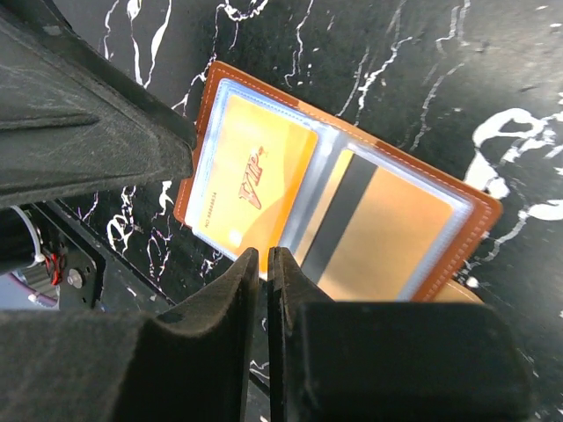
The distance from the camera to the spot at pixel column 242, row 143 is 7 inches.
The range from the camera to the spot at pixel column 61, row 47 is 6 inches.
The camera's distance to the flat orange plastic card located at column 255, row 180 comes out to 7 inches.
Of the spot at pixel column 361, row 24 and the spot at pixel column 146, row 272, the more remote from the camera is the spot at pixel column 146, row 272.
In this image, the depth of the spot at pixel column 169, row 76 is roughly 8 inches.
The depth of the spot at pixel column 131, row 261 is 11 inches.
